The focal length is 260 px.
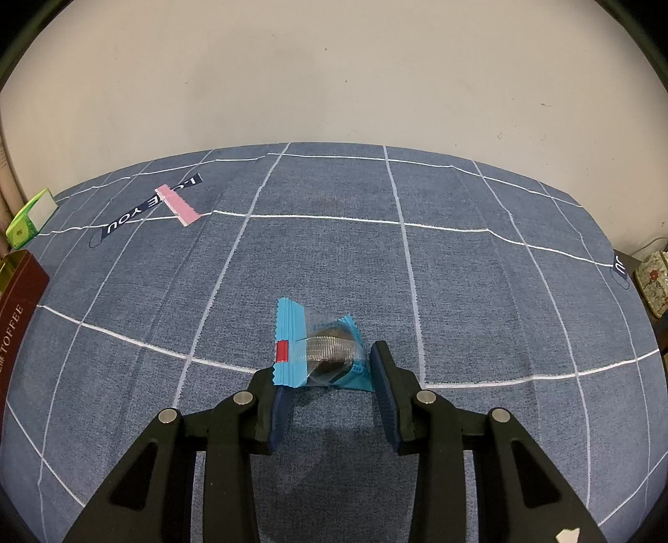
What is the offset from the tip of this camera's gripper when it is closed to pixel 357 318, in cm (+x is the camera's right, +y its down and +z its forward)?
(1.2, -1.7, 1.3)

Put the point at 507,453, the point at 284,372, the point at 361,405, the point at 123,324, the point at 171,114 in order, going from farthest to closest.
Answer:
the point at 171,114 → the point at 123,324 → the point at 361,405 → the point at 284,372 → the point at 507,453

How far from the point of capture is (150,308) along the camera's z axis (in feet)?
0.472

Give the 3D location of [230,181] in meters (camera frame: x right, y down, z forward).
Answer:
(-0.109, -0.108, 0.243)

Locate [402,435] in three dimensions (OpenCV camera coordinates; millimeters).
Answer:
(20, 44, 64)

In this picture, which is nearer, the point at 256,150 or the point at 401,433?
the point at 401,433

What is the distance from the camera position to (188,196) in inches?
9.10

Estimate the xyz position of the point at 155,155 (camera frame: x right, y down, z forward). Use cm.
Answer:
(-30.5, -21.9, 32.1)

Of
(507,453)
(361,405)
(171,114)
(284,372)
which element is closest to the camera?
(507,453)

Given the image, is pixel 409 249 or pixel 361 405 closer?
pixel 361 405

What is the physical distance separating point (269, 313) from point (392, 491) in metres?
0.115

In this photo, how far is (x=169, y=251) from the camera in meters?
0.178

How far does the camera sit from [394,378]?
0.086 metres

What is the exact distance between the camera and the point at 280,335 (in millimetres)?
99

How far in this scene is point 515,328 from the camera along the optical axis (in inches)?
5.30

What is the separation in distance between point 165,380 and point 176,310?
48 millimetres

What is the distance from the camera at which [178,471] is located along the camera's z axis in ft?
0.151

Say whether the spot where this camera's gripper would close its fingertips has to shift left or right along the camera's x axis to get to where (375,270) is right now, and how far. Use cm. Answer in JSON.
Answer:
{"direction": "right", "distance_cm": 2.6}

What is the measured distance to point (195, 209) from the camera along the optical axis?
213 mm

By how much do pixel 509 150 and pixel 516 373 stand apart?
31.9 cm

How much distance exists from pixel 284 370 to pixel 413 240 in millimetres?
139

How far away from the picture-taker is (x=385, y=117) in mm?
273

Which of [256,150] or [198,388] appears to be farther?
[256,150]

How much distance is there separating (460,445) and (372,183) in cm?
23.1

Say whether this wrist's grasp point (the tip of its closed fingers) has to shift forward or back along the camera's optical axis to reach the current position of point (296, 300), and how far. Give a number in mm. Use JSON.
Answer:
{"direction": "forward", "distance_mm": 21}

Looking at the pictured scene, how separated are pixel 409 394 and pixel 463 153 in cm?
33.9

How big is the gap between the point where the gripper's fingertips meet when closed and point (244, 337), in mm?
51
